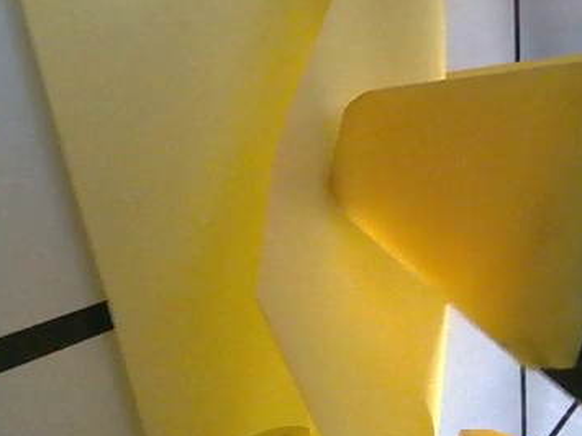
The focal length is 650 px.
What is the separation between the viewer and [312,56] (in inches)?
4.16

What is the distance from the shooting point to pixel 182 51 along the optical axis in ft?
0.296

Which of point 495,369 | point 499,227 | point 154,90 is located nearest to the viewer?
point 499,227

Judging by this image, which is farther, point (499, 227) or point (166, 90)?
point (166, 90)

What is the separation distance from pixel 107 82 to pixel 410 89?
37 millimetres

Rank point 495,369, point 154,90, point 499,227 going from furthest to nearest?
1. point 495,369
2. point 154,90
3. point 499,227

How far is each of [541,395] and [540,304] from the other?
16.4 centimetres

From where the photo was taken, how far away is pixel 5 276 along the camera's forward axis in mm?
75

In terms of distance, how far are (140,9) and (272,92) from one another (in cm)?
2.5

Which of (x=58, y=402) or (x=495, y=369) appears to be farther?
(x=495, y=369)

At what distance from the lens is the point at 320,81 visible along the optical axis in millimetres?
103

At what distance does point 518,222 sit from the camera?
0.063 m

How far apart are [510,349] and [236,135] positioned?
0.053m

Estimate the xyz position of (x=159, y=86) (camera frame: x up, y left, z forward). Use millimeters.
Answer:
(17, 17, 88)

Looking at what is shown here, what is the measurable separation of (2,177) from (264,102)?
0.136ft

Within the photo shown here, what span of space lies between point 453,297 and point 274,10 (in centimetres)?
5.6

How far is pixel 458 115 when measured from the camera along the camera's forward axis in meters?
0.069

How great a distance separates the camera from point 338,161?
0.087 m

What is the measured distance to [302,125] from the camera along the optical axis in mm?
97

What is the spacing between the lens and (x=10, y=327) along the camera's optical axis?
76 millimetres

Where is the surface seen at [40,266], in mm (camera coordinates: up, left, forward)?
(-6, 28, 78)

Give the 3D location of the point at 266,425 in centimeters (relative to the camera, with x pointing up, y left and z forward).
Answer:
(-3.4, 0.4, 10.8)

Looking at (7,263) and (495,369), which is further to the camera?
(495,369)
